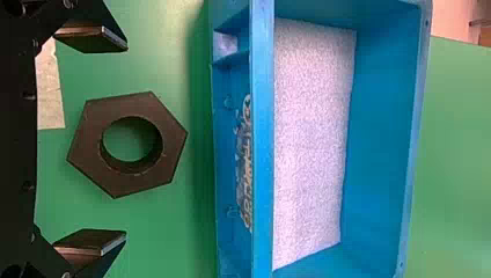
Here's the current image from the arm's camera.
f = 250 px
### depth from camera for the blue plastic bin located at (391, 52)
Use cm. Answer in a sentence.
Measured from the camera, the blue plastic bin located at (391, 52) is 31 centimetres away.

